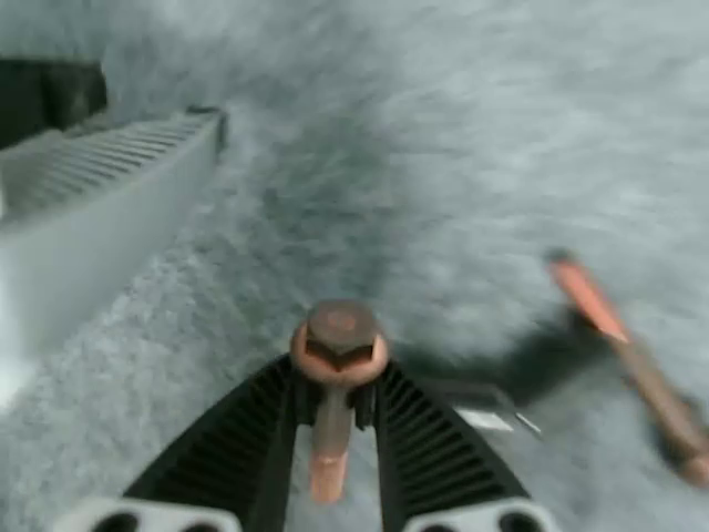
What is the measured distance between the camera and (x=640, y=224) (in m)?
0.161

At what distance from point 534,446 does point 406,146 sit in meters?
0.105

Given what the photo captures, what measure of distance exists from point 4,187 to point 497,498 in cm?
10.2

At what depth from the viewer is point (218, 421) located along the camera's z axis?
0.310 feet

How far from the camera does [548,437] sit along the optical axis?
0.152 m

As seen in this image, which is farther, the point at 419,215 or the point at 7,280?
the point at 419,215

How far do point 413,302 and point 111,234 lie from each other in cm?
9.7

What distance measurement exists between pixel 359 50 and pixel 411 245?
7.4 cm

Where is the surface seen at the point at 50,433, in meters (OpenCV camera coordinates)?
(-0.104, 0.055, 0.164)

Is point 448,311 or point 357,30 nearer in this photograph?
point 448,311

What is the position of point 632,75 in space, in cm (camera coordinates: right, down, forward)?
(9.0, -6.5, 17.1)

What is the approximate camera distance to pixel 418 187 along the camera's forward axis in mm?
169

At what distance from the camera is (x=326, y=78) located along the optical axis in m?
0.179

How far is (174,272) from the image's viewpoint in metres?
0.170

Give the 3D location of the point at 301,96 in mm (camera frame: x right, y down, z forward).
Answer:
(-24, -60, 178)

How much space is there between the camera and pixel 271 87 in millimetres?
180

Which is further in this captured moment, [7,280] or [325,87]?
[325,87]

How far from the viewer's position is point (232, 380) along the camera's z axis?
0.532ft

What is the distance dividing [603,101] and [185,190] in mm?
139

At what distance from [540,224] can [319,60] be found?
0.097 meters

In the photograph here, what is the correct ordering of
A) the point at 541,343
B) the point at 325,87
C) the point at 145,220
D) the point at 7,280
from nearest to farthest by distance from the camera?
the point at 7,280 → the point at 145,220 → the point at 541,343 → the point at 325,87

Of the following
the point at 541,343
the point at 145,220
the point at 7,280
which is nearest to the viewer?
the point at 7,280

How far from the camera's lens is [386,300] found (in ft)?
0.534
